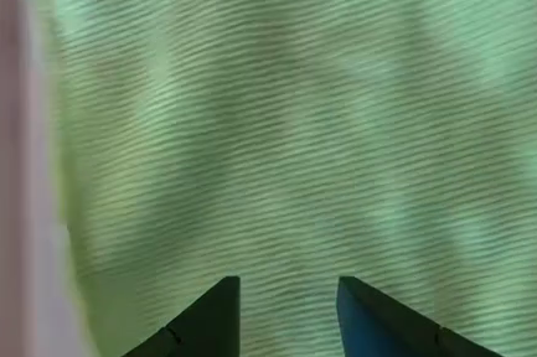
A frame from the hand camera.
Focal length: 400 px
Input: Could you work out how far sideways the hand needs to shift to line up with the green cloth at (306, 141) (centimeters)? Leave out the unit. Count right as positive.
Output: 0.4
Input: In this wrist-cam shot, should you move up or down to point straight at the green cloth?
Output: up
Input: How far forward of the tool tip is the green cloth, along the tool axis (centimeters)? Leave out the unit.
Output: 2.2
